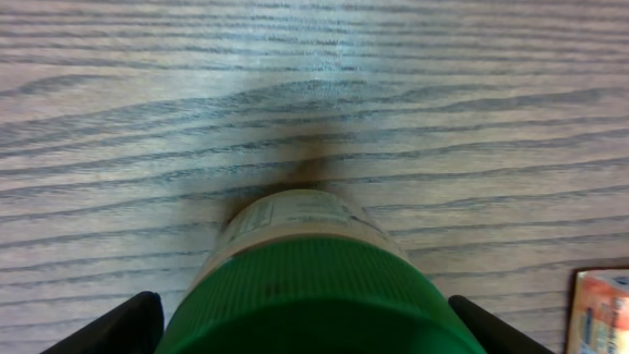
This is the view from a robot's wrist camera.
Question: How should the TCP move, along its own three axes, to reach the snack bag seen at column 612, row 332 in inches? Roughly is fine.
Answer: 4 inches to the right, then 1 inch down, then 1 inch forward.

